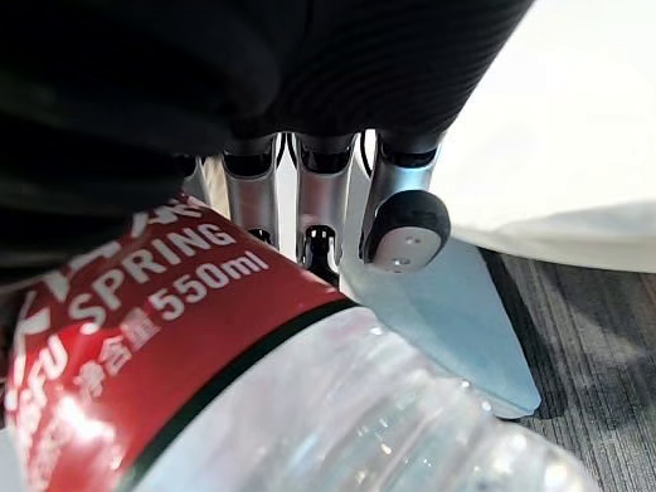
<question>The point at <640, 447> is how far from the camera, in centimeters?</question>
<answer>51.1 cm</answer>
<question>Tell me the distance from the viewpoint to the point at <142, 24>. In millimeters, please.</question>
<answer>38 mm</answer>
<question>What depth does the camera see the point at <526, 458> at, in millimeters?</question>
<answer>61 mm</answer>
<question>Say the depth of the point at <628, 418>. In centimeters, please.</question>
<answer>53.4 cm</answer>
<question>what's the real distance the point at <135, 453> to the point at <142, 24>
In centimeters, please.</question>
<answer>5.4 cm</answer>
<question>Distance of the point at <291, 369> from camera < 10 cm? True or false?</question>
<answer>True</answer>
